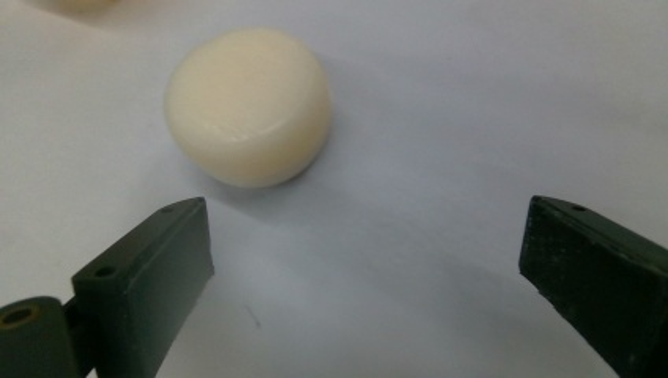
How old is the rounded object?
Can't tell from the photo.

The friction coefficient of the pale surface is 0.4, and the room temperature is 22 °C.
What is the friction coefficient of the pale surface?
The friction coefficient of the pale surface is 0.4.

camera distance: the surface at (616, 104) less than the surface at (63, 24)?
Yep.

Find the distance between the cream puck seen at (246, 106) and the camera.
~126 mm.

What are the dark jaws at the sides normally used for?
Gripping and holding objects.

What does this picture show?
A smooth, cream-coloured rounded object sits on a pale surface, with two dark gripper jaws at the lower edges and part of another cream object at the top left.

